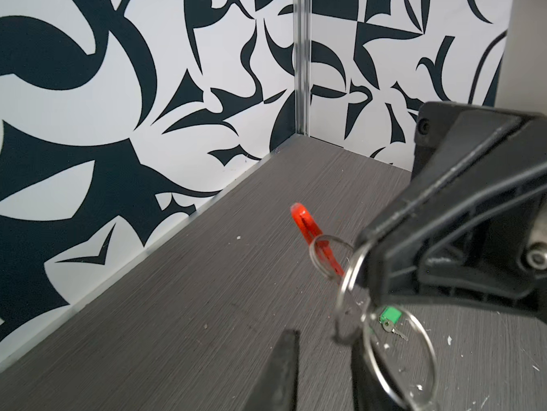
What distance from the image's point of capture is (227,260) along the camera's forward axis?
51.1 cm

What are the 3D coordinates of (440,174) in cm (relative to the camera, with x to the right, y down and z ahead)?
(5.1, -0.9, 7.4)

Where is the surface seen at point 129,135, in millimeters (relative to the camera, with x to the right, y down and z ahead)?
(-221, -107, 479)

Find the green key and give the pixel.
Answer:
(390,315)

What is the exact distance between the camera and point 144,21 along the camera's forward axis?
0.43m

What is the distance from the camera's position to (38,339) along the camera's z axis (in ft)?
1.54

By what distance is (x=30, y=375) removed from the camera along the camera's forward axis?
41.6cm

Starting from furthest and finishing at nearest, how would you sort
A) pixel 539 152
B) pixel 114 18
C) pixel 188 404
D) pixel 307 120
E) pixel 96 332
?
pixel 307 120 → pixel 96 332 → pixel 114 18 → pixel 188 404 → pixel 539 152

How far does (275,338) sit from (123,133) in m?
0.37

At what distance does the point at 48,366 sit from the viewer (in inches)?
16.60

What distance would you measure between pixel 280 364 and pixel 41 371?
474 mm

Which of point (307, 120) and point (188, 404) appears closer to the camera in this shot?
point (188, 404)

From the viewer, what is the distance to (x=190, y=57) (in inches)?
20.10

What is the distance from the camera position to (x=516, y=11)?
79 mm

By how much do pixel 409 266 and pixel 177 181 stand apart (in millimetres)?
561

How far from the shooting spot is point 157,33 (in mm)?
454

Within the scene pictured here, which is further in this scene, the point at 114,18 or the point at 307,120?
the point at 307,120

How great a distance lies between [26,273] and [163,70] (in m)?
0.33
